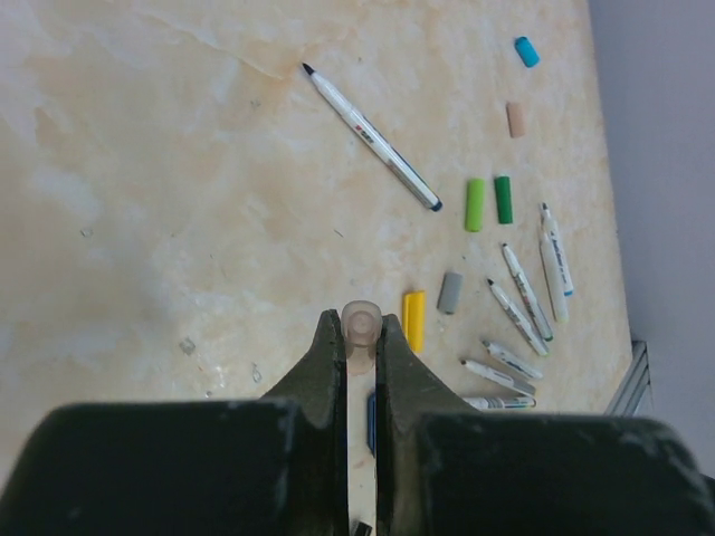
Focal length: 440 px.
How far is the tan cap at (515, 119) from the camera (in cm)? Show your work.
Actual span ≈ 3.1 cm
Endpoints: (513, 103), (518, 136)
Apparent span = √((518 - 513)² + (136 - 103)²) = 33 px
Distance = focal length × actual span / apparent span = 440 × 3.1 / 33 = 41.3 cm
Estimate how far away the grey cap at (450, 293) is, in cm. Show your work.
Actual span ≈ 3.2 cm
Endpoints: (445, 314), (455, 273)
Apparent span = √((455 - 445)² + (314 - 273)²) = 42 px
Distance = focal length × actual span / apparent span = 440 × 3.2 / 42 = 33.5 cm
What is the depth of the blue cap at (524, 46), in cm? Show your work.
Actual span ≈ 3.2 cm
Endpoints: (518, 37), (535, 65)
Apparent span = √((535 - 518)² + (65 - 37)²) = 33 px
Distance = focal length × actual span / apparent span = 440 × 3.2 / 33 = 42.7 cm
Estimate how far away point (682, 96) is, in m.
0.575
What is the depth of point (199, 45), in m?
0.198
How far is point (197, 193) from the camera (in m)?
0.196
